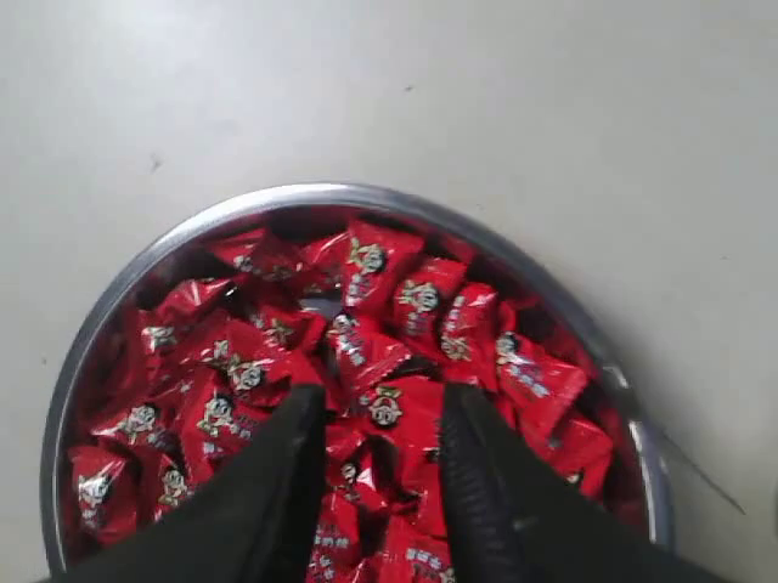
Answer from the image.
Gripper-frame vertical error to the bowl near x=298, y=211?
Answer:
Up 1.2 cm.
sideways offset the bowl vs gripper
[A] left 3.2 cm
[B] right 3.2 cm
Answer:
[A] left 3.2 cm
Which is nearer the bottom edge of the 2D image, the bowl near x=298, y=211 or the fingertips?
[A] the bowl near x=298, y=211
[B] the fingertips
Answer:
[B] the fingertips
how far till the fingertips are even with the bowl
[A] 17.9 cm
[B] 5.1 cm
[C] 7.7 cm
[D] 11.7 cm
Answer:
[D] 11.7 cm
